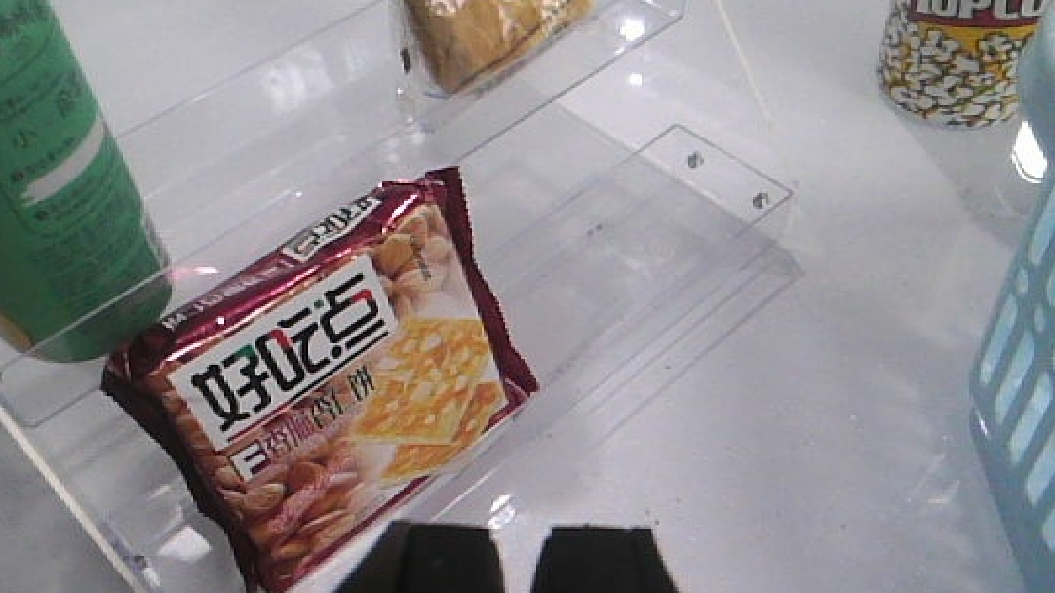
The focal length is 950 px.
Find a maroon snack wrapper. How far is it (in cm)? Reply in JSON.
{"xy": [340, 375], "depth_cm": 35.0}
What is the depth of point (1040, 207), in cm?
34.4
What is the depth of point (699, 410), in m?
0.445
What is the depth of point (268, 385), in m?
0.333
